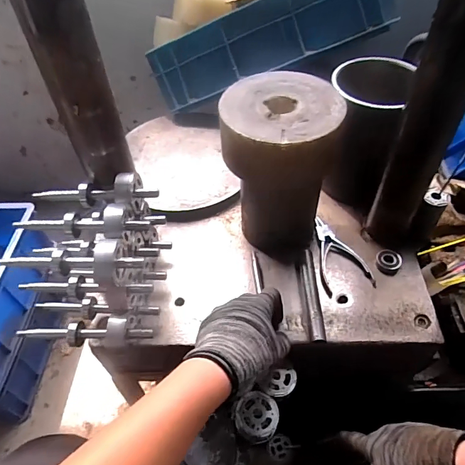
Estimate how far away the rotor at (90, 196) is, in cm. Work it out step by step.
Edge pixels: (33, 193), (145, 202)
Physical size ≈ 14.2 cm
Apparent size = √((145 − 33)² + (202 − 193)²) = 112 px
Focal length ≈ 400 px
Depth = focal length × physical size ÷ apparent size = 400 × 14.2 ÷ 112 = 50.7 cm
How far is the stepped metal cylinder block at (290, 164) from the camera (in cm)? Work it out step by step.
Edge pixels: (281, 71), (281, 256)
Physical size ≈ 25.2 cm
Apparent size = 256 − 71 = 185 px
Depth = focal length × physical size ÷ apparent size = 400 × 25.2 ÷ 185 = 54.5 cm
